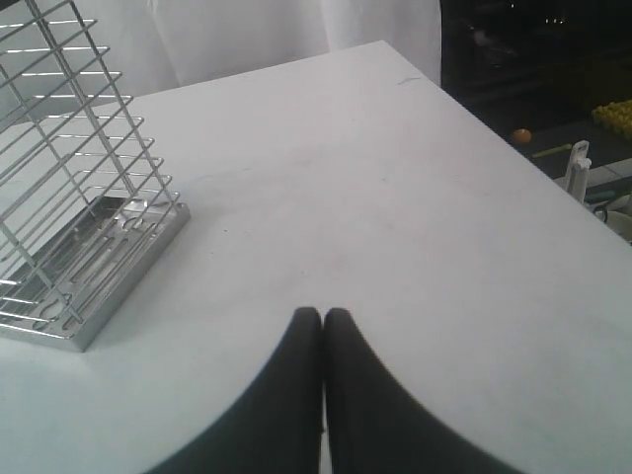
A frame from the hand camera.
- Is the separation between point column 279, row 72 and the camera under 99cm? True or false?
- True
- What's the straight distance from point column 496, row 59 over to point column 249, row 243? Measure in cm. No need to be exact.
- 226cm
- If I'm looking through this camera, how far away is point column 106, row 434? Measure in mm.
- 276mm
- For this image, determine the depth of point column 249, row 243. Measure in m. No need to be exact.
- 0.39m
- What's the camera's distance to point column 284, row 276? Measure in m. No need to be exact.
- 0.36m
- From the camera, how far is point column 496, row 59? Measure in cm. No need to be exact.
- 231cm
